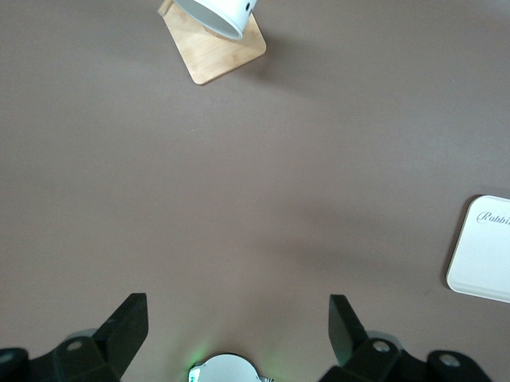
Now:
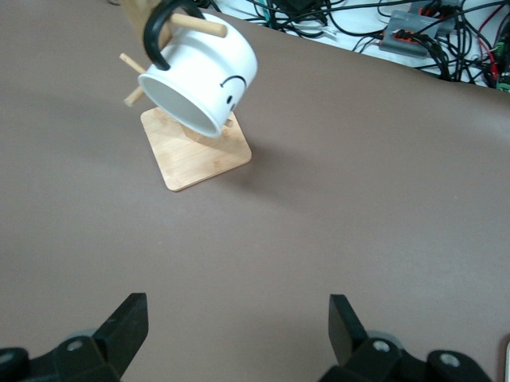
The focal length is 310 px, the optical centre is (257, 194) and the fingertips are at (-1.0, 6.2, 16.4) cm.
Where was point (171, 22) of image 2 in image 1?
out of view
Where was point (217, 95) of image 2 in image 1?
[237, 5]
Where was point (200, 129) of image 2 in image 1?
[222, 32]
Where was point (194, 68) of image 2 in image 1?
out of view
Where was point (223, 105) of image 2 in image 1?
[243, 12]
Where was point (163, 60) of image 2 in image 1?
out of view
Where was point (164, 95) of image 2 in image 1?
[191, 5]
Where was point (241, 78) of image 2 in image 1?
out of view
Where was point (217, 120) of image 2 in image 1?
[238, 26]
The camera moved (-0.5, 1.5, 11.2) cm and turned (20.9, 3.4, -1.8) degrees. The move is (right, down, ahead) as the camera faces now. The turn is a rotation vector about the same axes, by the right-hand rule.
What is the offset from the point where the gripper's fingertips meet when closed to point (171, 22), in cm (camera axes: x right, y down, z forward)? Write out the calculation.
Same point in image 1: out of view, so can't triangulate
Estimated depth ≈ 25.5 cm
Right of the camera ≈ -7.1 cm
Down from the camera ≈ -14.3 cm
Offset = (right, down, depth) - fingertips = (-7.1, -14.3, 25.5) - (-1.0, 6.2, 16.4) = (-6.1, -20.5, 9.1) cm
Between the fingers? no
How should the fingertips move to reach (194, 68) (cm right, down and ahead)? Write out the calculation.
Same point in image 1: out of view, so can't triangulate
Estimated depth ≈ 27.4 cm
Right of the camera = (x - centre x) · depth / focal length = (194 - 257) · 27.4 / 310 = -5.6 cm
Down from the camera = (y - centre y) · depth / focal length = (68 - 194) · 27.4 / 310 = -11.1 cm
Offset = (right, down, depth) - fingertips = (-5.6, -11.1, 27.4) - (-1.0, 6.2, 16.4) = (-4.6, -17.3, 11.0) cm
Between the fingers? no
